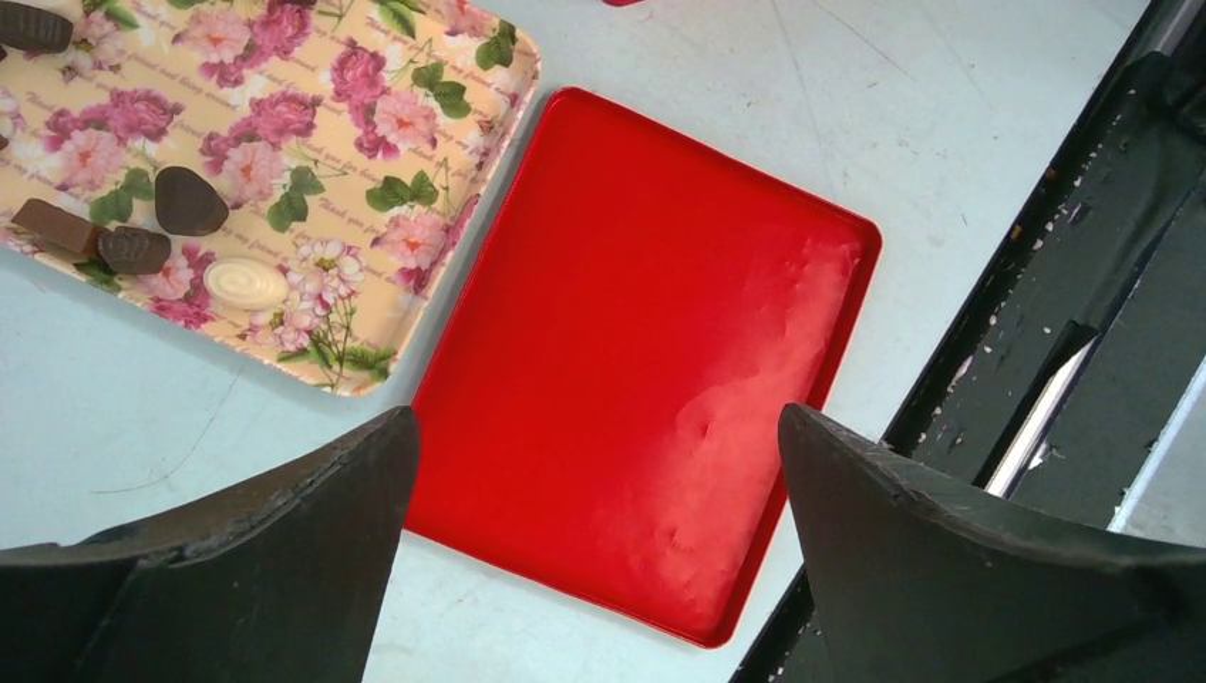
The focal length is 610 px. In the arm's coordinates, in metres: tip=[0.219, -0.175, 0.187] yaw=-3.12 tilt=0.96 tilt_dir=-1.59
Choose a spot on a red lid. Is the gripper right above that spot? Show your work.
Red lid: pixel (654, 312)
Going straight down, the gripper lands at: (580, 403)
Offset right in the picture ≈ 0.040 m
Offset up in the picture ≈ 0.049 m
Picture right, in the arm's axes = (cos(yaw), sin(yaw)) = (cos(-3.12), sin(-3.12)) = (-1.000, -0.022)
Picture up, in the arm's axes = (-sin(yaw), cos(yaw)) = (0.022, -1.000)
Move = offset right · picture right + offset up · picture up = 0.040 · (-1.000, -0.022) + 0.049 · (0.022, -1.000) = (-0.039, -0.050) m
Goal = tip + move = (0.219, -0.175) + (-0.039, -0.050) = (0.180, -0.225) m
Length of the move = √((-0.039)² + (-0.050)²) = 0.063 m
Lined up (within 0.02 m)? 0.063 ≥ 0.02, so no
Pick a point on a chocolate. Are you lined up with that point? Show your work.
Chocolate: pixel (189, 207)
Going straight down, the gripper lands at: (580, 403)
Offset right in the picture ≈ -0.193 m
Offset up in the picture ≈ 0.095 m
Picture right, in the arm's axes = (cos(yaw), sin(yaw)) = (cos(-3.12), sin(-3.12)) = (-1.000, -0.022)
Picture up, in the arm's axes = (-sin(yaw), cos(yaw)) = (0.022, -1.000)
Move = offset right · picture right + offset up · picture up = -0.193 · (-1.000, -0.022) + 0.095 · (0.022, -1.000) = (0.195, -0.091) m
Goal = tip + move = (0.219, -0.175) + (0.195, -0.091) = (0.414, -0.266) m
Length of the move = √(0.195² + (-0.091)²) = 0.215 m
Lined up (within 0.02 m)? 0.215 ≥ 0.02, so no
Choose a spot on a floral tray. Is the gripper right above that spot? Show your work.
Floral tray: pixel (337, 106)
Going straight down, the gripper lands at: (580, 403)
Offset right in the picture ≈ -0.131 m
Offset up in the picture ≈ 0.157 m
Picture right, in the arm's axes = (cos(yaw), sin(yaw)) = (cos(-3.12), sin(-3.12)) = (-1.000, -0.022)
Picture up, in the arm's axes = (-sin(yaw), cos(yaw)) = (0.022, -1.000)
Move = offset right · picture right + offset up · picture up = -0.131 · (-1.000, -0.022) + 0.157 · (0.022, -1.000) = (0.134, -0.154) m
Goal = tip + move = (0.219, -0.175) + (0.134, -0.154) = (0.353, -0.329) m
Length of the move = √(0.134² + (-0.154)²) = 0.204 m
Lined up (within 0.02 m)? 0.204 ≥ 0.02, so no
